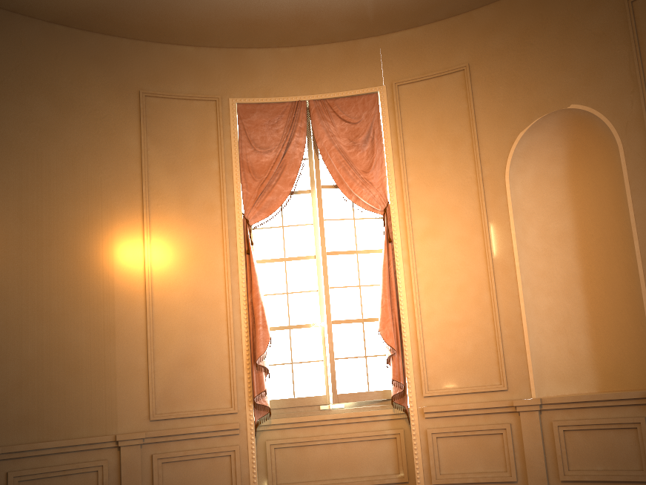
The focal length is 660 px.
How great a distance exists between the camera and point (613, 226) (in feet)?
17.1

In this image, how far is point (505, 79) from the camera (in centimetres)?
557

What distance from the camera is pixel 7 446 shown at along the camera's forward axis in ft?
15.4

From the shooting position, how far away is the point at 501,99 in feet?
18.3

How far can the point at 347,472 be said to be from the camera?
5562 millimetres

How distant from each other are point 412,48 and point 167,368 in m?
3.53

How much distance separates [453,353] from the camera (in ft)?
17.6

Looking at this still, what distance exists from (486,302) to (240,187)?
2366 mm

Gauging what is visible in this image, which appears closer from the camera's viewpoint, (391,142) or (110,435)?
(110,435)

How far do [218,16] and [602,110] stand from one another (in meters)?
3.23

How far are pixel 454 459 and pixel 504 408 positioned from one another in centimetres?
60

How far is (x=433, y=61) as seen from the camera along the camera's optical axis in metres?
5.93

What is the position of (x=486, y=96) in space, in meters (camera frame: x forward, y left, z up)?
(5.64, -1.40, 1.24)

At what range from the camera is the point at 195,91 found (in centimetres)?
606

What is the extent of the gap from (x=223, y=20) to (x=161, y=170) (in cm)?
138

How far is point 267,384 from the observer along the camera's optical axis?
578cm

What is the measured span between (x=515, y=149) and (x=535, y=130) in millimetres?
225

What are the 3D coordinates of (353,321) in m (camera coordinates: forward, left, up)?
(5.78, -0.27, -0.70)

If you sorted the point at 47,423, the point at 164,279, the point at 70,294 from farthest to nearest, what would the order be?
the point at 164,279, the point at 70,294, the point at 47,423

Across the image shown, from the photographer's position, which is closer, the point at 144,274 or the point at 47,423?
the point at 47,423

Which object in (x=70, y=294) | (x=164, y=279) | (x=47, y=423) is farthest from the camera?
(x=164, y=279)

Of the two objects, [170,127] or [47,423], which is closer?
[47,423]

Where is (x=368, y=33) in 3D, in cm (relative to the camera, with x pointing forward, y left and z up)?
(611, -42, 190)
